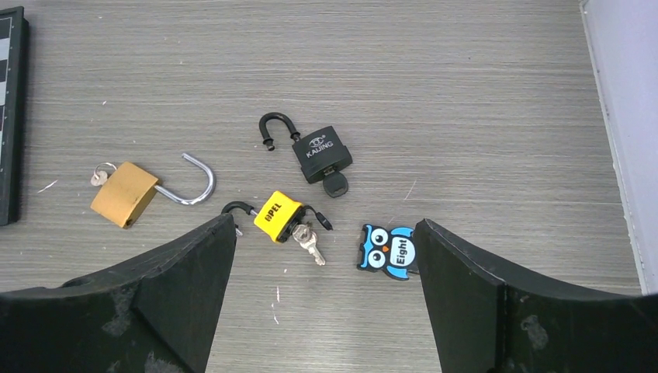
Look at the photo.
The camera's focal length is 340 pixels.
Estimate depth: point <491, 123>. 409 millimetres
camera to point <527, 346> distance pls 67 millimetres
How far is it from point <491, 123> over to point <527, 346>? 393 millimetres
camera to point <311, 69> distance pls 442 millimetres
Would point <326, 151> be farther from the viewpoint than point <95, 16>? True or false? False
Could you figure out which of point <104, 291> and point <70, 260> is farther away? Point <70, 260>
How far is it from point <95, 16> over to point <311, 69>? 331 millimetres
